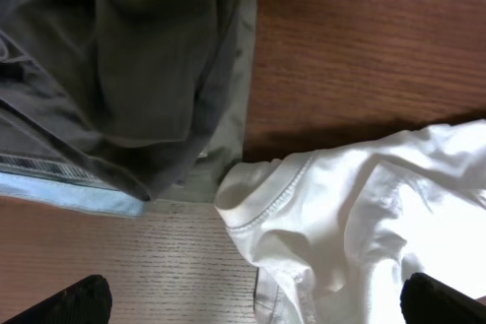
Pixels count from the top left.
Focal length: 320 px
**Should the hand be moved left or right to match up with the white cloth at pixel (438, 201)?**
Right.

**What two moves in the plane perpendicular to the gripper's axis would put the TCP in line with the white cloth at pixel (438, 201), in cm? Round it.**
Right: 12 cm and down: 3 cm.

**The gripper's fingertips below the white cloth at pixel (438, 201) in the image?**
Yes.

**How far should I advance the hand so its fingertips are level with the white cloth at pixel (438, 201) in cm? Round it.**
11 cm.

